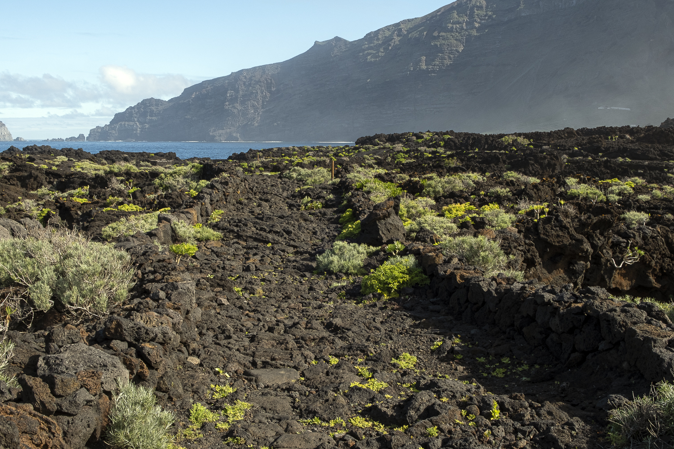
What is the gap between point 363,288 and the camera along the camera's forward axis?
8752 mm

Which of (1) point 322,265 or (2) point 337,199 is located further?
(2) point 337,199

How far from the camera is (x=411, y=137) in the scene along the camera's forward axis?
4563cm

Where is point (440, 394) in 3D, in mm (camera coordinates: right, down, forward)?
(1016, 1664, 5103)

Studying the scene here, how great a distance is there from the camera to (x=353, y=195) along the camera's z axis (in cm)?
1749

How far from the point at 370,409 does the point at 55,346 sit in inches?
118

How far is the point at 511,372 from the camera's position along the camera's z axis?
5.84 metres

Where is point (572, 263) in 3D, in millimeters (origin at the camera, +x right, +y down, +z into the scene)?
(4896, 815, 10917)

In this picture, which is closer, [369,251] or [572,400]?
[572,400]

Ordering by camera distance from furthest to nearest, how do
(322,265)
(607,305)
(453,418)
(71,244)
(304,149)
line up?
1. (304,149)
2. (322,265)
3. (71,244)
4. (607,305)
5. (453,418)

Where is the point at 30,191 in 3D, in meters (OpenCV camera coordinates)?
(-12.14, -1.31, 21.02)

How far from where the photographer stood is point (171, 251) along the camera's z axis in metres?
10.5

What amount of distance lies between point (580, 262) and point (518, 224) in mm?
1914

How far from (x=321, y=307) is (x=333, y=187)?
13.8 meters

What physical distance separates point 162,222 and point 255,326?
5627mm

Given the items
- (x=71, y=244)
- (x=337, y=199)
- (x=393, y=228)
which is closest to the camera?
(x=71, y=244)

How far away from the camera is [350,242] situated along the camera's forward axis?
40.1 feet

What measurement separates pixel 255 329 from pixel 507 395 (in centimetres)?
334

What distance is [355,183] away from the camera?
2044cm

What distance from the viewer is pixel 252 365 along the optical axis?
587 cm

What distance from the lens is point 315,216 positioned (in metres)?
16.4

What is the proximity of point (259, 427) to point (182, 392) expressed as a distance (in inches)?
36.5

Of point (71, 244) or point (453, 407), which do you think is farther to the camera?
point (71, 244)
